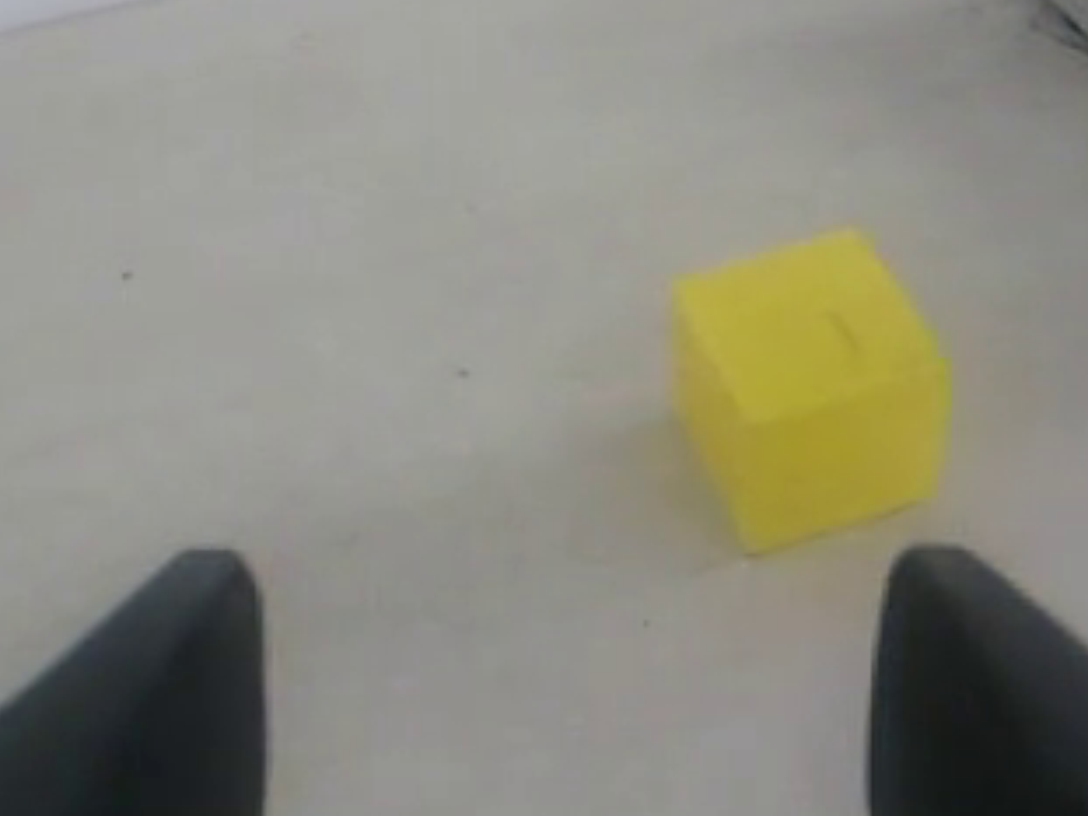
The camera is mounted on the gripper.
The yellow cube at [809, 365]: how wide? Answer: Roughly 0.079 m
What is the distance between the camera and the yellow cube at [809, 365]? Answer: Roughly 0.471 m
